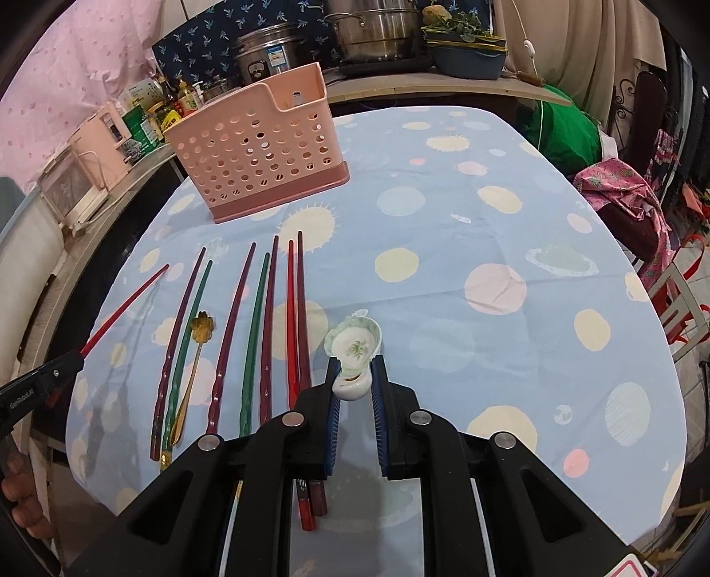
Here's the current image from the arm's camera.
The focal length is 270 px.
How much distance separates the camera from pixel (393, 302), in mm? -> 196
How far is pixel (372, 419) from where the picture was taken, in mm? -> 153
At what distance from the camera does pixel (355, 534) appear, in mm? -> 112
